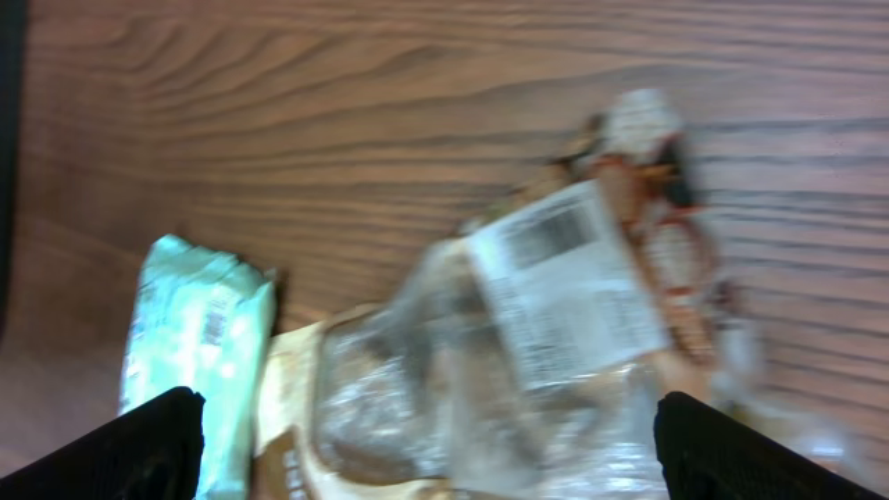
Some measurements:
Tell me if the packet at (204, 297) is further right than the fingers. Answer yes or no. No.
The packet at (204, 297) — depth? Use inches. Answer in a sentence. Seen from the camera, the packet at (204, 297) lies at a depth of 7.8 inches.
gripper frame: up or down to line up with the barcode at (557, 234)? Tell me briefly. Go up.
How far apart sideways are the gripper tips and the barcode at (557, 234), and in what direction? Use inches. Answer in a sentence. The horizontal offset in the image from the tool tip to the barcode at (557, 234) is 1.3 inches right.
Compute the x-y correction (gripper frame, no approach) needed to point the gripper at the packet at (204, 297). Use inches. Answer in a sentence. It's 4.1 inches left and 1.2 inches down in the gripper's frame.
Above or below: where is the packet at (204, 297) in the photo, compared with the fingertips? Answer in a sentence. In the photo, the packet at (204, 297) is above the fingertips.
